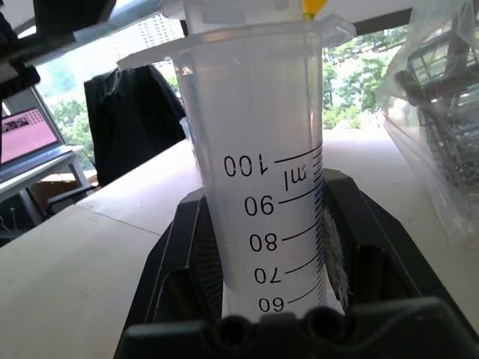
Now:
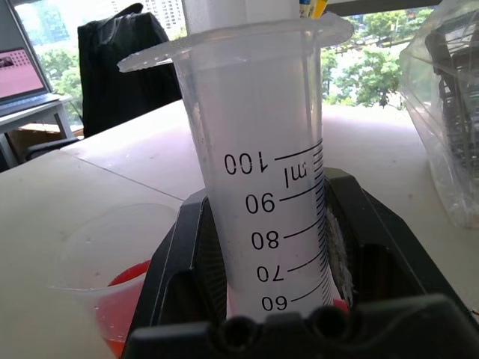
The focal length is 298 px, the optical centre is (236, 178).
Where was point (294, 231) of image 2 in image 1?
on the gripper
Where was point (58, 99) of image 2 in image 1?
[71, 150]
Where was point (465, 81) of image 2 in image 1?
[440, 111]
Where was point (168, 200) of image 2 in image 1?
hidden
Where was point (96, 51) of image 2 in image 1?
[102, 102]
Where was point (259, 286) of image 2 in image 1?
moved
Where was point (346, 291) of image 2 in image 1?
on the gripper
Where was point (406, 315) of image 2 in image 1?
on the gripper
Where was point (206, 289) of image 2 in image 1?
on the gripper
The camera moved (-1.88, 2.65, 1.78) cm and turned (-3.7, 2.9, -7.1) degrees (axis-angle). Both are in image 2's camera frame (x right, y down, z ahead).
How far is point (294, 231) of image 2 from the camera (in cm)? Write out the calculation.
Match in image 1: it moves with the camera, so can't triangulate
Depth ≈ 7.7 cm
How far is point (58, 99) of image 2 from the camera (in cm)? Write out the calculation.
Match in image 1: (71, 150)
Lens distortion: small
Corrected for the turn = (71, 150) rotated by (3.7, -2.9, 7.1) degrees = (55, 107)
Parallax in y = 107 - 99 = 8 px, too small to triangulate
Depth ≈ 103.7 cm
